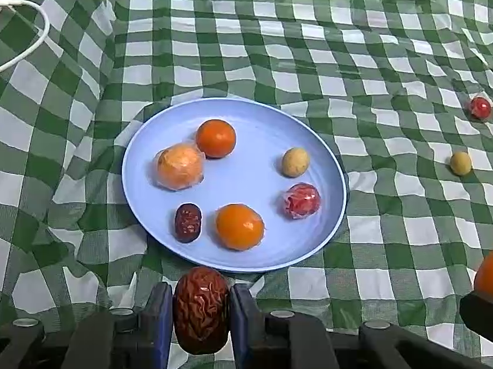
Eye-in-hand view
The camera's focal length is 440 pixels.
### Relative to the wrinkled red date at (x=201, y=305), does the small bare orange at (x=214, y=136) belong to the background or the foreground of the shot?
the background

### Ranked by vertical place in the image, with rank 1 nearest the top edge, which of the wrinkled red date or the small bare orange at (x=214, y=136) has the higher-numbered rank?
the wrinkled red date

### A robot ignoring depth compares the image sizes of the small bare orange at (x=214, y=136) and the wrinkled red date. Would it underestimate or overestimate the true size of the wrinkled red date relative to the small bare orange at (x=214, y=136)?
overestimate

